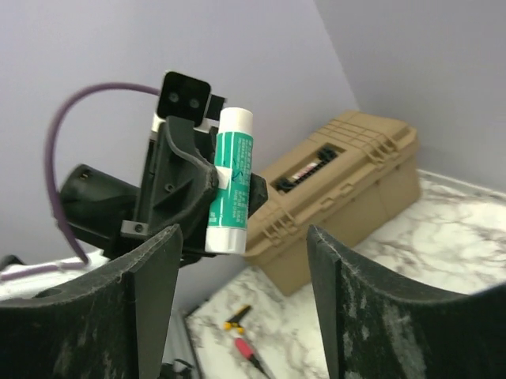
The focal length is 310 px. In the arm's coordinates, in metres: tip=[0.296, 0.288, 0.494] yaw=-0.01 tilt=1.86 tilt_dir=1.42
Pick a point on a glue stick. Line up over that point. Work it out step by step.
Glue stick: pixel (227, 224)
Spot straight below the gripper: (243, 232)
Error right in the image ~ -0.003 m
Error up in the image ~ -0.005 m, after correcting for the viewing angle (in raw pixels, the point is above the landing spot)
Image right, in the arm's axes = (cos(yaw), sin(yaw)) = (cos(-0.01), sin(-0.01)) = (1.000, -0.010)
Image up, in the arm's axes = (-sin(yaw), cos(yaw)) = (0.010, 1.000)
Move = error right * image right + error up * image up = -0.003 * (1.000, -0.010) + (-0.005) * (0.010, 1.000) = (-0.003, -0.005) m
Target = tip + move = (0.296, 0.288) + (-0.003, -0.005) = (0.293, 0.283) m
Length of the move = sqrt((-0.003)**2 + (-0.005)**2) = 0.006 m
Already lined up (within 0.02 m)? 0.006 < 0.02, so yes
